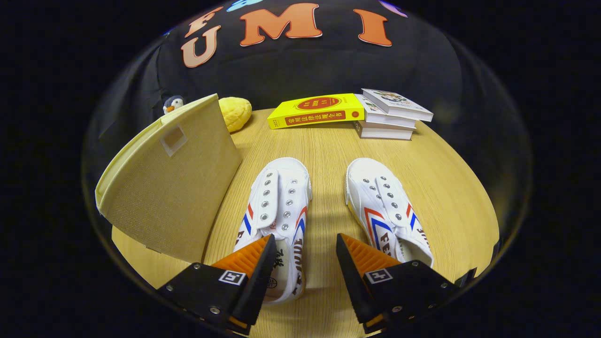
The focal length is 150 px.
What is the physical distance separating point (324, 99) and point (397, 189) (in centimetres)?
39.7

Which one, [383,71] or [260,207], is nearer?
[260,207]

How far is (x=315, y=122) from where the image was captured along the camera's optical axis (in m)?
0.388

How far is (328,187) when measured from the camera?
0.809 feet

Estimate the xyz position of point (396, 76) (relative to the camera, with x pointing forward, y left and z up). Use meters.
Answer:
(0.451, -0.405, 0.501)

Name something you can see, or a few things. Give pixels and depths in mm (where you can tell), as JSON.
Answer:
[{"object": "box", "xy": [173, 183], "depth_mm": 130}, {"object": "little penguin toy", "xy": [173, 104]}, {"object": "yellow plush", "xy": [235, 112], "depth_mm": 379}, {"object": "yellow book", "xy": [317, 111], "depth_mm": 364}, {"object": "table", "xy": [450, 197]}]

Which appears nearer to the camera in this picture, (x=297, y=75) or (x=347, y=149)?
(x=347, y=149)

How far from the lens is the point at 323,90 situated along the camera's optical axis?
1.854ft

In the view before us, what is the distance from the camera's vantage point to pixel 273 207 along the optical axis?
15.3cm

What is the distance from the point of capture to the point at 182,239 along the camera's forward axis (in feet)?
0.419

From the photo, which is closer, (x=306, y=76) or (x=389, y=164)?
(x=389, y=164)

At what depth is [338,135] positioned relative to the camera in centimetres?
37.3

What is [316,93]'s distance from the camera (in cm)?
57.9

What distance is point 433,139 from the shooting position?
35.1 cm

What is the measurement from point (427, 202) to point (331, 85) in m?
0.607

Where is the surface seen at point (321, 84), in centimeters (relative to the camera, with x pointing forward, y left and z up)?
(54.6, -7.0, 44.0)

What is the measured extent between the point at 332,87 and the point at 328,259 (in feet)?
2.224

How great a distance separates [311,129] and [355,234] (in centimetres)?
33.0
